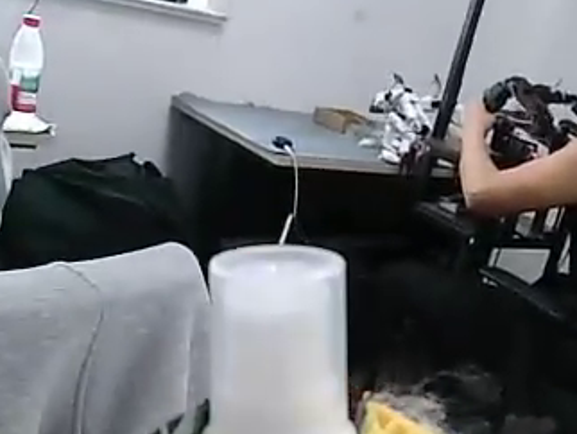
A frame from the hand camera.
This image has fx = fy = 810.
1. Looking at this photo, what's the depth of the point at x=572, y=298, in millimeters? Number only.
1835
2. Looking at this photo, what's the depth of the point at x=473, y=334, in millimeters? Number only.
2163
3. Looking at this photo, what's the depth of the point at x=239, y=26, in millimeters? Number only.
3009
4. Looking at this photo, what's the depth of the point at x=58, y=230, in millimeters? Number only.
2163
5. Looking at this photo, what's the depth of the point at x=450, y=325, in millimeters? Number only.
2211
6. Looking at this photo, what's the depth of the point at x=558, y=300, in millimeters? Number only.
1867
